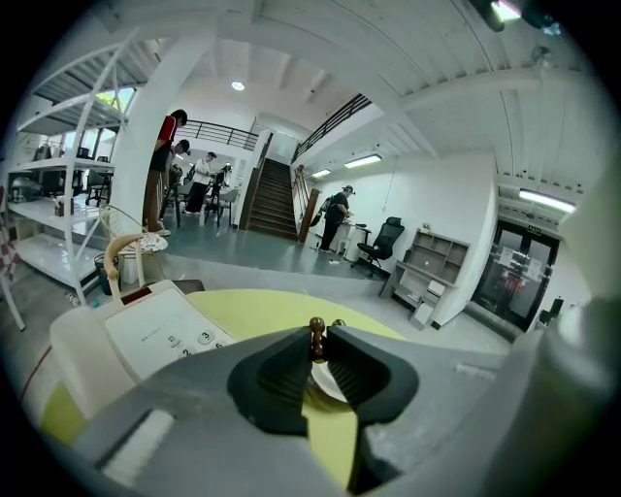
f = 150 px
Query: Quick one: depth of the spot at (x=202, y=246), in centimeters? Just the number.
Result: 147.4
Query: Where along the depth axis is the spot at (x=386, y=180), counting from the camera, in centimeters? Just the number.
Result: 267.2
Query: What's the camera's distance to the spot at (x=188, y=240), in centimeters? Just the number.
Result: 147.6
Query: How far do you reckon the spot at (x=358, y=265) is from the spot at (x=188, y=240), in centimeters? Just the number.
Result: 269.7
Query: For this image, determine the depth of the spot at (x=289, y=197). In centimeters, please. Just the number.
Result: 415.6
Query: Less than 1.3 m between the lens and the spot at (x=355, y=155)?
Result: No
